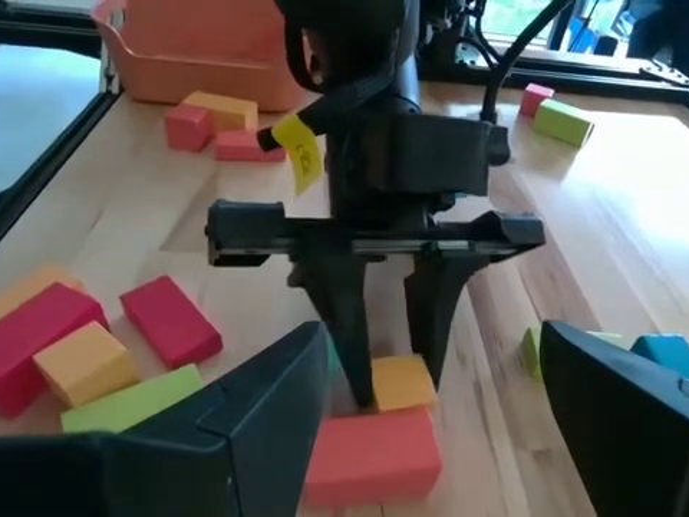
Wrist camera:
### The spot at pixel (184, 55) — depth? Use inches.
About 22.1 inches from the camera.

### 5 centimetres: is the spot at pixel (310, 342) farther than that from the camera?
yes

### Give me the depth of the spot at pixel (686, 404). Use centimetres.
About 6.1 centimetres.

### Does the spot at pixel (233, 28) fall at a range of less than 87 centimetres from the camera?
yes

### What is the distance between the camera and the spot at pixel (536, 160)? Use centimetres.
About 46.9 centimetres from the camera.

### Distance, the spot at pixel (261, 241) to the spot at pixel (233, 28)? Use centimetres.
It comes to 43.2 centimetres.

